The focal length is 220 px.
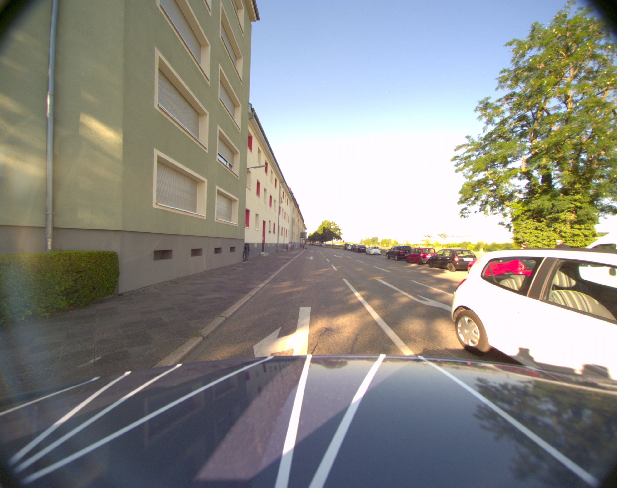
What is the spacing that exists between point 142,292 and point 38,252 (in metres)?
2.20

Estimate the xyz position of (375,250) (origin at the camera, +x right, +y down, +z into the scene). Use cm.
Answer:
(1014, 67, 3356)

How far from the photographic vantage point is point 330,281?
9.19 m

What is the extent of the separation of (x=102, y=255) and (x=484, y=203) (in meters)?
23.5

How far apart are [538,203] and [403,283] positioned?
1161 cm

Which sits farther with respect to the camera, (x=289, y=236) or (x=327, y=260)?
(x=289, y=236)

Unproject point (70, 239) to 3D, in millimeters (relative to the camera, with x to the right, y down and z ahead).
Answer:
(-5354, -151, 4842)

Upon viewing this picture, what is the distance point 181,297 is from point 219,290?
1.32 metres

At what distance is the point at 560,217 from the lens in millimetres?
13445

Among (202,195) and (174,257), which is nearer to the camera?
(174,257)

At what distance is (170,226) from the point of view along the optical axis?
284 inches

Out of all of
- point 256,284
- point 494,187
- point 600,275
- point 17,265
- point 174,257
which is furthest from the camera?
point 494,187

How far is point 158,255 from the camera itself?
7135mm

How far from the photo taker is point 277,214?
29.9 m

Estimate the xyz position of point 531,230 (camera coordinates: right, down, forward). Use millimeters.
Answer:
(14883, -1044, 14558)

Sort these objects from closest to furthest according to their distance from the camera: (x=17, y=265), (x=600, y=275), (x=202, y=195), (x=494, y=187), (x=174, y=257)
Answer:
(x=600, y=275)
(x=17, y=265)
(x=174, y=257)
(x=202, y=195)
(x=494, y=187)

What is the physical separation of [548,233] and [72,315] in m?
22.5

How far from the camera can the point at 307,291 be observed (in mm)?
7333

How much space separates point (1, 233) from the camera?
4325 mm

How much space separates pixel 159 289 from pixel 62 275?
111 inches

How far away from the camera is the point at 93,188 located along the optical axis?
16.4ft

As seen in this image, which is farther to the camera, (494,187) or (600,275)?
(494,187)

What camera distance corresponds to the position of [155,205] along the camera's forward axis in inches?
274
